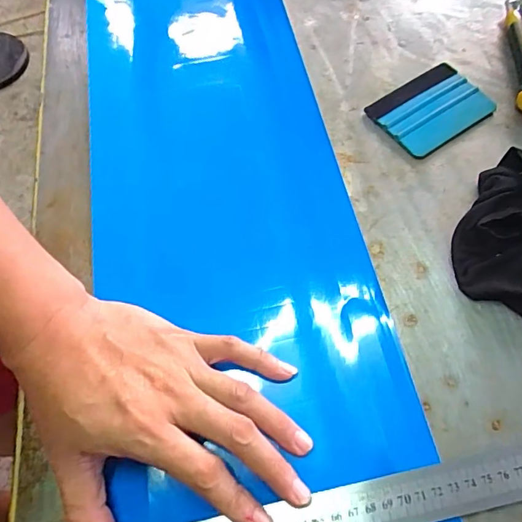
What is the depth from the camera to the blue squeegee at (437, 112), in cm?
40.8
